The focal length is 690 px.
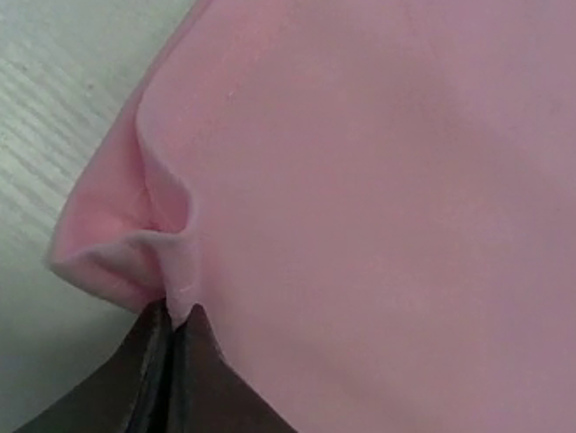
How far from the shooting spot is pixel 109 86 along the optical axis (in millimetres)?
146

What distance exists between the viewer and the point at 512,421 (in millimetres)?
188

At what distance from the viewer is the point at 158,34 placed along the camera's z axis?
152mm

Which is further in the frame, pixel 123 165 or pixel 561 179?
pixel 561 179

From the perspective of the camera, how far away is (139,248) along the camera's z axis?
14.4cm

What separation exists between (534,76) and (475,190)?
3.7 centimetres

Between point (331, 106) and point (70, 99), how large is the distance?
0.062 meters

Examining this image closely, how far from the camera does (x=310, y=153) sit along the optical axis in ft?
0.544

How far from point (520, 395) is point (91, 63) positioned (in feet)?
0.455

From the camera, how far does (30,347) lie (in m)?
0.137

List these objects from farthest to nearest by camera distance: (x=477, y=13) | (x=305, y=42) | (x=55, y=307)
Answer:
(x=477, y=13)
(x=305, y=42)
(x=55, y=307)

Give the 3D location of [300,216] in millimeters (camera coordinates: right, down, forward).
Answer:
(3, 0, 164)

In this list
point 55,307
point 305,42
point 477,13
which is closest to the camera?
point 55,307

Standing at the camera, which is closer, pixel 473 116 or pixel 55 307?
pixel 55 307

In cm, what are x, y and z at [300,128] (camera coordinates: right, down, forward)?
(0.3, -2.1, 16.5)

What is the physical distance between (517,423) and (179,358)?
0.387 ft

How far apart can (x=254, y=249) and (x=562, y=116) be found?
98 mm

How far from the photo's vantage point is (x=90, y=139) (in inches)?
5.67

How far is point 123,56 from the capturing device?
0.148 m

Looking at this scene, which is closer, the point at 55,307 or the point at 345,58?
the point at 55,307

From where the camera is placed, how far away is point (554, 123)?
198 millimetres

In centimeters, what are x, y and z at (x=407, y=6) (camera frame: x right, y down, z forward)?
(2.9, -5.2, 17.8)
